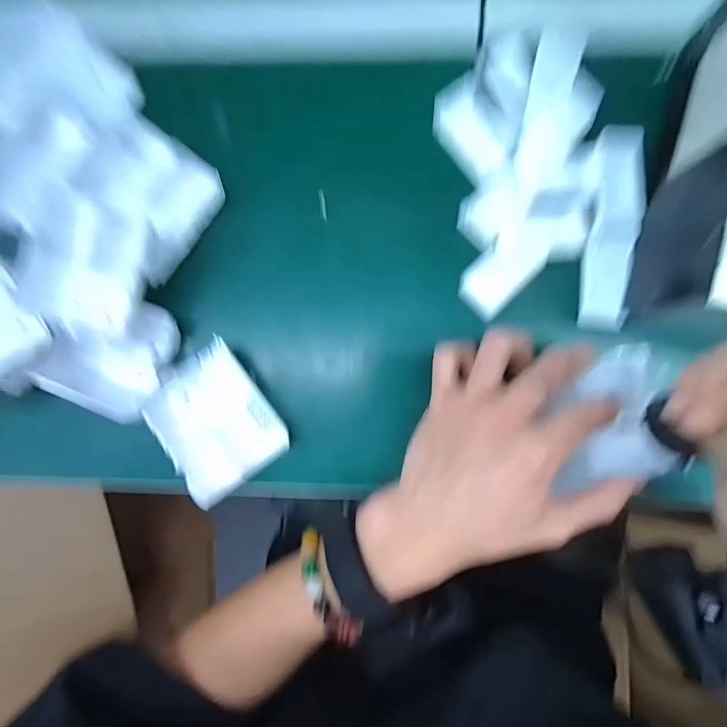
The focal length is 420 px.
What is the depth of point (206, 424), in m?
0.264
